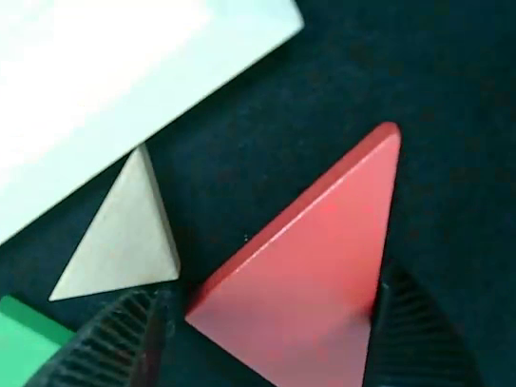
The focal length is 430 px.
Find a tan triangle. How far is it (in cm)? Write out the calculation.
Location: (122, 242)
Edge pixels: (93, 220), (180, 270)
Span in pixels = √((180 − 93)² + (270 − 220)²) = 100 px
Actual span ≈ 2.5 cm
Depth = focal length × actual span / span in pixels = 430 × 2.5 / 100 = 10.8 cm
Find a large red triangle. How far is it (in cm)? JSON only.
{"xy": [307, 304], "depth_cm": 10.9}
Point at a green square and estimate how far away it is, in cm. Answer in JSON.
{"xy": [3, 347], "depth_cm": 12.1}
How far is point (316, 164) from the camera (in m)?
0.097
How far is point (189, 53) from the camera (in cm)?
8.5
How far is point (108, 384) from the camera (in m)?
0.087
